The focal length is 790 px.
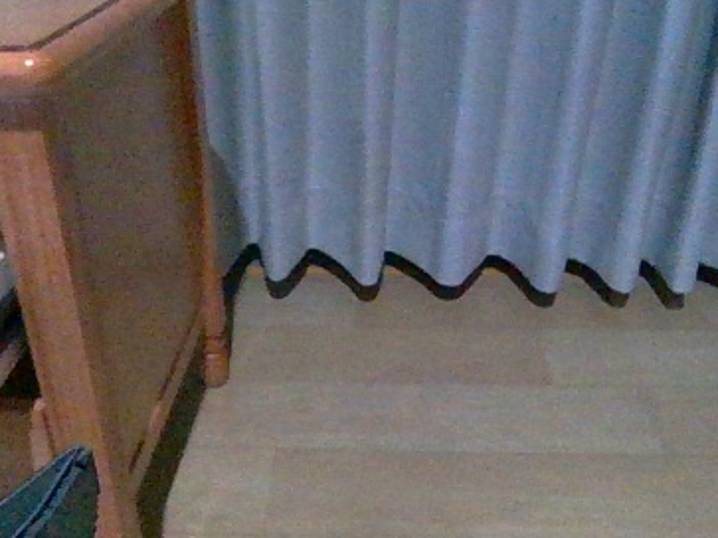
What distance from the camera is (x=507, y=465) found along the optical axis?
86.7 cm

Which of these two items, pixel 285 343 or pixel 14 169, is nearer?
pixel 14 169

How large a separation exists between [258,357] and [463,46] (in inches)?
18.61

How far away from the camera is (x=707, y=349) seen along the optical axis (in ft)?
3.463

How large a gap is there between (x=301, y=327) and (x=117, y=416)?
53.5 centimetres

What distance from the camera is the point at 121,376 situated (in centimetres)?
60.6

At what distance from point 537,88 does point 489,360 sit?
0.357 m

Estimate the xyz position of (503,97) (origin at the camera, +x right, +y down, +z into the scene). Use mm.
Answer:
(187, -221, 1034)

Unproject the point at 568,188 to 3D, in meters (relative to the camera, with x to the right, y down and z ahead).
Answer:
(0.280, -0.106, 1.062)

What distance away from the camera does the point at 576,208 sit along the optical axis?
3.622 feet

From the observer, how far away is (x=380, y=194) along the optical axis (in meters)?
1.079

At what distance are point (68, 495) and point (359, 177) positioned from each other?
100.6 cm

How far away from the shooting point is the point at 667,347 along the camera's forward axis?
3.478 ft

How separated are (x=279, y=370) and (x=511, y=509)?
35.0 cm

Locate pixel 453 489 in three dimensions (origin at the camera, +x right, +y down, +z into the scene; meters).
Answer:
(0.101, 0.236, 0.834)

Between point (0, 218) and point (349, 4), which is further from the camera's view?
point (349, 4)

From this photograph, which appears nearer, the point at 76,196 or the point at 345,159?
the point at 76,196

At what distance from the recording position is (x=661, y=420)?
0.933m

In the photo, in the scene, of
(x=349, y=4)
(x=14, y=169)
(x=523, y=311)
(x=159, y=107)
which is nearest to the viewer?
(x=14, y=169)

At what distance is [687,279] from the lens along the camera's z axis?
3.683 feet

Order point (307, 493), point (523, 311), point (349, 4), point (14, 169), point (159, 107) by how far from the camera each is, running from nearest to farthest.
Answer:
1. point (14, 169)
2. point (159, 107)
3. point (307, 493)
4. point (349, 4)
5. point (523, 311)

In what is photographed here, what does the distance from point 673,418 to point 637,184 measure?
308 millimetres

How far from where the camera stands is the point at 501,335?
1082 millimetres
